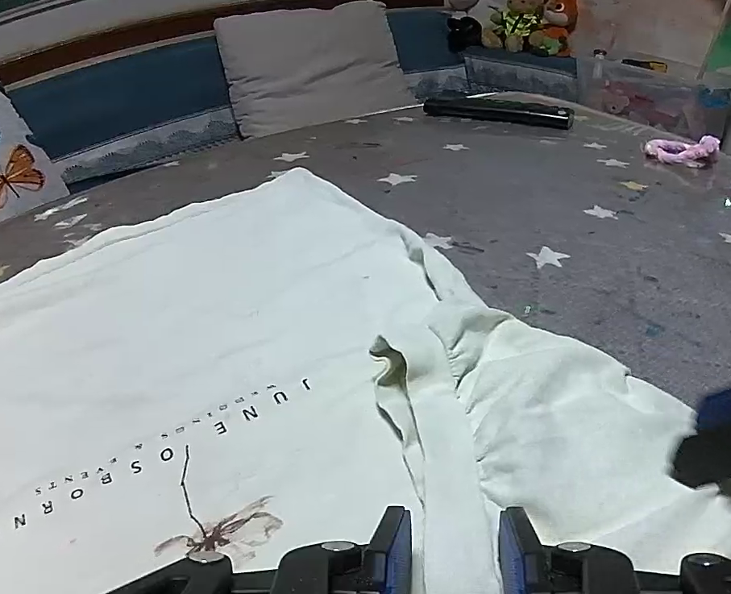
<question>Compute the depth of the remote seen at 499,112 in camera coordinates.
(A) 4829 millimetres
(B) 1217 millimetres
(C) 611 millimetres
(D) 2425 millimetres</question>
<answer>(C) 611 millimetres</answer>
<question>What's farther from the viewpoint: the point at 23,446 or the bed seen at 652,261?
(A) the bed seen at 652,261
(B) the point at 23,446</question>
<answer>(A) the bed seen at 652,261</answer>
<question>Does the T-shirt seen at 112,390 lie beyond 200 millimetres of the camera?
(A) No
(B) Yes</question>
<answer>(B) Yes</answer>
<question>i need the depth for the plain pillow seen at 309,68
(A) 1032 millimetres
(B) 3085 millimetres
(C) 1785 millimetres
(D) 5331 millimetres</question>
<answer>(C) 1785 millimetres</answer>
